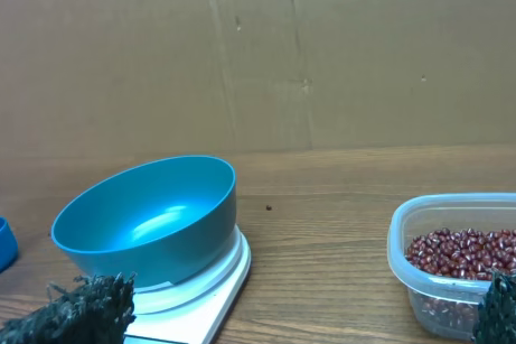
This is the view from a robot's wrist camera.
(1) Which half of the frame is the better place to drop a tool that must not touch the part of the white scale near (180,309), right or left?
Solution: Right.
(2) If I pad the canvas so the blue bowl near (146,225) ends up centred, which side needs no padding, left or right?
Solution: Right.
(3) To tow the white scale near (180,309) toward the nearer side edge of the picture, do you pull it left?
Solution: Yes.
